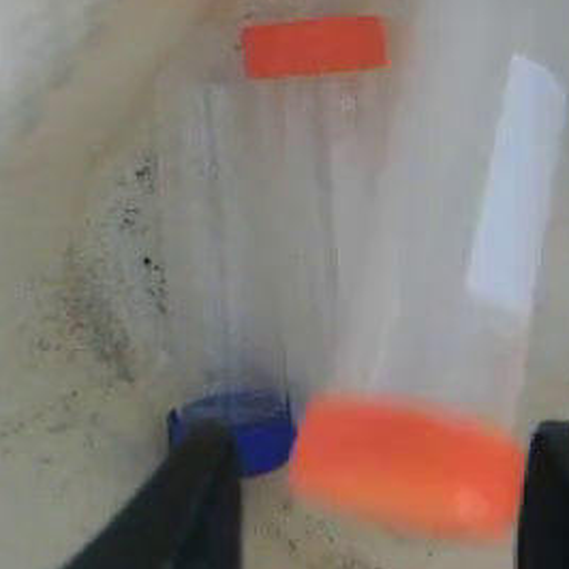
Does the orange-capped tube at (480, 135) appear to the left or to the right of the orange cap at (328, 45) in the frame?

Right.

Please state whether the orange-capped tube is down or up from the orange cap at (328, 45) in the image frame.

Down.

Is the orange cap at (328, 45) too wide for the robot's fingers, which open to 3 centimeters?

No.

